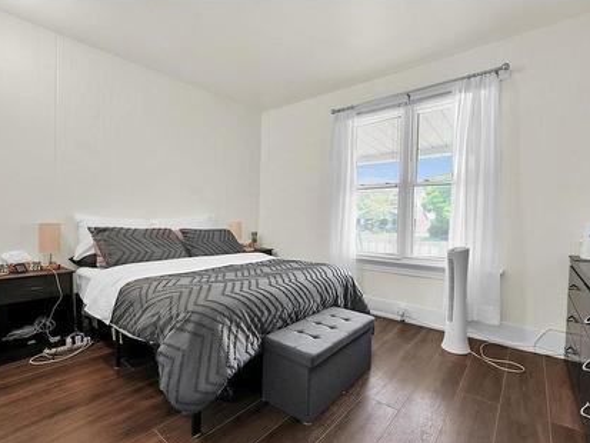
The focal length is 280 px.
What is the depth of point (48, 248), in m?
2.309
